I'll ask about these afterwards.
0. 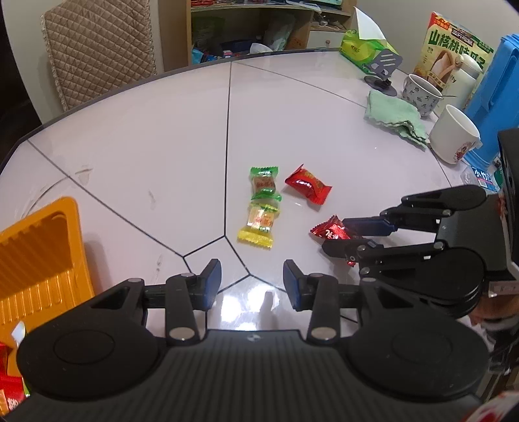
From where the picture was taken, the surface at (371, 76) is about 19.0 in away.
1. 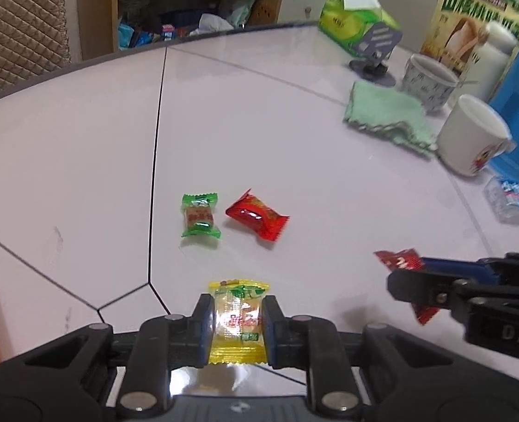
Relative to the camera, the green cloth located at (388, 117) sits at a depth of 16.3 in.
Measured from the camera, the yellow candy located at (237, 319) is 5.6 in away.
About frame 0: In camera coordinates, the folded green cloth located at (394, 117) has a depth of 13.6 in.
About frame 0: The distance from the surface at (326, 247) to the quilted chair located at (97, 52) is 39.7 in.
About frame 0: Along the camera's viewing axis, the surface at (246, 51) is 39.6 in out.
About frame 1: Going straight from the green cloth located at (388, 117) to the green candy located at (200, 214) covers 11.2 in.
